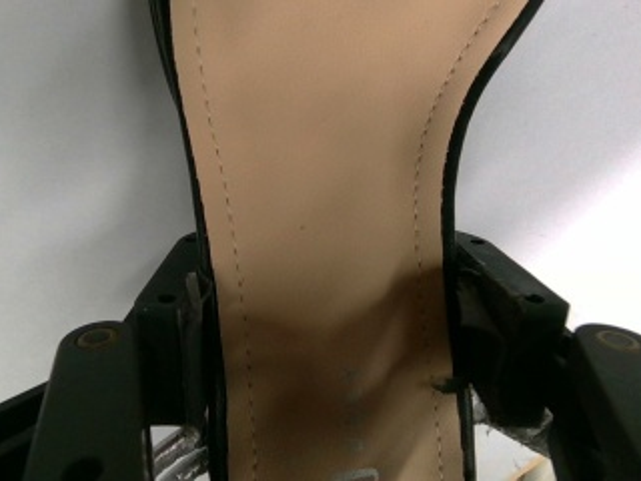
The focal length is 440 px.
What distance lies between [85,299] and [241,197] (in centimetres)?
6.6

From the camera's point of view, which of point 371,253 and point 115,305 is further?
point 115,305

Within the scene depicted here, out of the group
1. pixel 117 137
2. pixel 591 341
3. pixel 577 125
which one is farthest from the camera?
pixel 577 125

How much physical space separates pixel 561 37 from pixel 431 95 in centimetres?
6.1

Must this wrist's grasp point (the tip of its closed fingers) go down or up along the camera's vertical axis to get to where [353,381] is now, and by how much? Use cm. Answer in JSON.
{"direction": "down", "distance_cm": 1.8}

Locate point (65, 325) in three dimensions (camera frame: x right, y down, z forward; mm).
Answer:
(-68, 23, 111)

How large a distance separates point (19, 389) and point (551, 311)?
0.13 meters

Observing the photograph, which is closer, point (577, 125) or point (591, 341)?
point (591, 341)

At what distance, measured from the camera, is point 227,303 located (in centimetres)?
7.4

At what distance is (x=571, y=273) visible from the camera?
13.5 cm

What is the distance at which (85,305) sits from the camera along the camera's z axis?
111mm

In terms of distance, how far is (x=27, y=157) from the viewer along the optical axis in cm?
9.7

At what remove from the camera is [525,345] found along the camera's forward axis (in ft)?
0.23

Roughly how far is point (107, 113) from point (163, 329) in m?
0.06

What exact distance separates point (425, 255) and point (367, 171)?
0.02m

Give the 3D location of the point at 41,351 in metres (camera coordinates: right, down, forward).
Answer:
(-0.076, 0.030, 0.113)

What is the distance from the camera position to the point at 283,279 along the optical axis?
75mm

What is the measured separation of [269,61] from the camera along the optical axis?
69mm

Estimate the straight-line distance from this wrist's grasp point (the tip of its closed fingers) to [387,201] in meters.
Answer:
0.04

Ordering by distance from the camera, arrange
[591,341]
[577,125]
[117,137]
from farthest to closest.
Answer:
[577,125]
[117,137]
[591,341]

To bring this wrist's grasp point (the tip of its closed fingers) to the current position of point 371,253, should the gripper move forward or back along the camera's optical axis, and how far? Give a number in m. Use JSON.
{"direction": "back", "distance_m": 0.037}

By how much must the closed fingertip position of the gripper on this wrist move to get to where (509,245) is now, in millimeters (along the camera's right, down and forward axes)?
(51, -6, 14)

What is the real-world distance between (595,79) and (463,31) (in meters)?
0.07

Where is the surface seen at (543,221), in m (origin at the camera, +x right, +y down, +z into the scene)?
(0.063, -0.005, 0.128)

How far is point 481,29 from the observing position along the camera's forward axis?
2.85 inches

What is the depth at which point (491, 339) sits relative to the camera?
0.07 m

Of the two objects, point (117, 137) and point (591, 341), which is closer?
point (591, 341)
